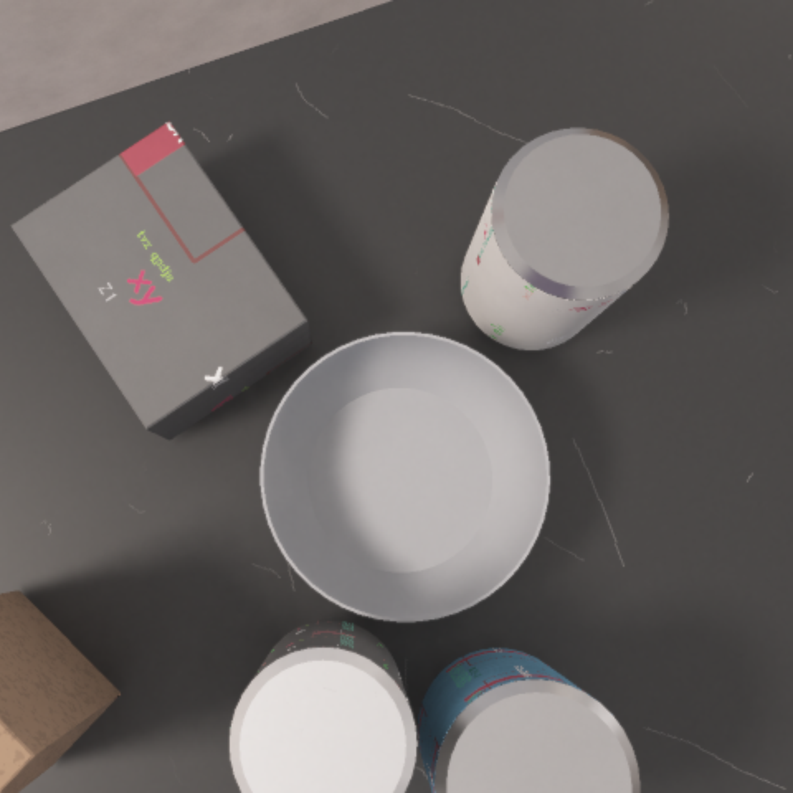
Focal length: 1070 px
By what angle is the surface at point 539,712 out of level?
0°
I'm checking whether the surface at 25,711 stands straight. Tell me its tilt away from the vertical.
0°
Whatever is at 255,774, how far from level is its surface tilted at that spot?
1°
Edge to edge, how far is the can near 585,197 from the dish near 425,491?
1.8 cm
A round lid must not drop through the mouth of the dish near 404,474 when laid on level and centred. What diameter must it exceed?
12.1 cm
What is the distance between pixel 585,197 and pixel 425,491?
16.7 cm
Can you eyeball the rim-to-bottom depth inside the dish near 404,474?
4.5 cm
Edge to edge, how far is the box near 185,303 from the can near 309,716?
10.6 cm
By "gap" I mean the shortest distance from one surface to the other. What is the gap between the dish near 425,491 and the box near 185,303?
1.5 cm
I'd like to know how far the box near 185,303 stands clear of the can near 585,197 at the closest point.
7.5 cm
